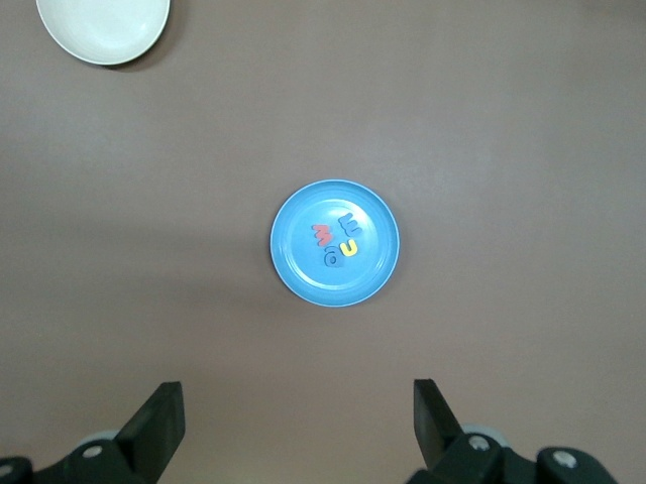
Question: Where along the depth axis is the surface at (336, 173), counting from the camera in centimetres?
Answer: About 61.1 centimeters.

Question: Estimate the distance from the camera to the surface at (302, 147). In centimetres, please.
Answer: About 60.8 centimeters.

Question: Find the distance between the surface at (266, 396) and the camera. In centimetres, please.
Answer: About 65.2 centimeters.

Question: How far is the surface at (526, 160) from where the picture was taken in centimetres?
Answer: About 60.2 centimeters.

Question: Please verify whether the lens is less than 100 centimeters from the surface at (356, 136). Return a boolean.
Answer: True

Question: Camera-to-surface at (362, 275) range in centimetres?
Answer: About 62.0 centimeters.

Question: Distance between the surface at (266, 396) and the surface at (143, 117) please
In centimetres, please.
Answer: About 49.3 centimeters.

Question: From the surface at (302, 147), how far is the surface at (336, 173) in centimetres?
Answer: About 6.7 centimeters.

